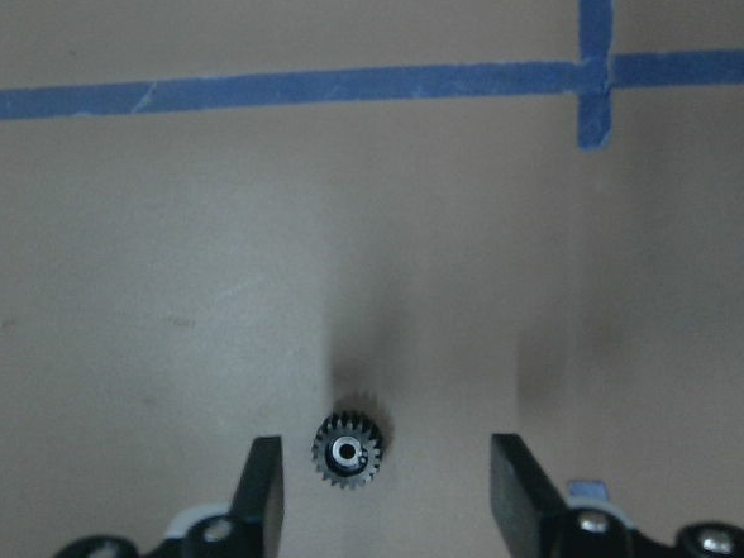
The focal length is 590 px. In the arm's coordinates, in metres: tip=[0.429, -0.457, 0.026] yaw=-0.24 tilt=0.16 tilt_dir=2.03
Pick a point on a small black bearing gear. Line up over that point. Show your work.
Small black bearing gear: pixel (348, 443)
Going straight down, the gripper lands at: (387, 437)
Error right in the picture ≈ -0.012 m
Error up in the picture ≈ -0.001 m
Picture right, in the arm's axes = (cos(yaw), sin(yaw)) = (cos(-0.24), sin(-0.24)) = (0.971, -0.238)
Picture up, in the arm's axes = (-sin(yaw), cos(yaw)) = (0.238, 0.971)
Move = error right × picture right + error up × picture up = -0.012 × (0.971, -0.238) + (-0.001) × (0.238, 0.971) = (-0.012, 0.002) m
Target = tip + move = (0.429, -0.457) + (-0.012, 0.002) = (0.417, -0.455) m
Length of the move = √((-0.012)² + 0.002²) = 0.012 m
Lined up to begin with (within 0.02 m)? 0.012 < 0.02, so yes
